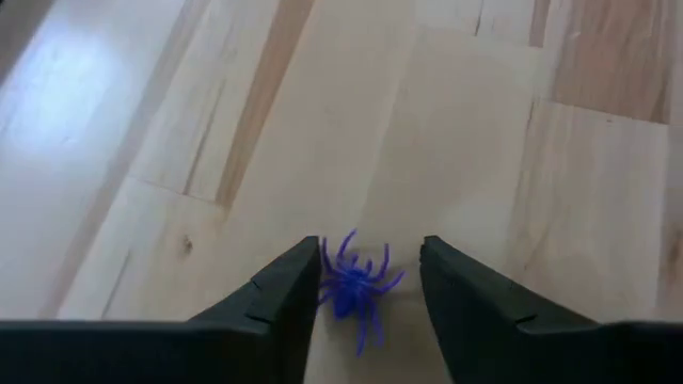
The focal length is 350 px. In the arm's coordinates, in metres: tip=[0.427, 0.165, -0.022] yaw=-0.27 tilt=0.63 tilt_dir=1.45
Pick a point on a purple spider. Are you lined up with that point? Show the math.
Purple spider: pixel (349, 284)
Spot straight below the gripper: (375, 255)
Offset right in the picture ≈ -0.007 m
Offset up in the picture ≈ -0.009 m
Picture right, in the arm's axes = (cos(yaw), sin(yaw)) = (cos(-0.27), sin(-0.27)) = (0.964, -0.267)
Picture up, in the arm's axes = (-sin(yaw), cos(yaw)) = (0.267, 0.964)
Move = offset right × picture right + offset up × picture up = -0.007 × (0.964, -0.267) + (-0.009) × (0.267, 0.964) = (-0.009, -0.007) m
New position = tip + move = (0.427, 0.165) + (-0.009, -0.007) = (0.418, 0.158) m
Length of the move = √((-0.009)² + (-0.007)²) = 0.011 m
Lined up (within 0.02 m)? 0.011 < 0.02, so yes
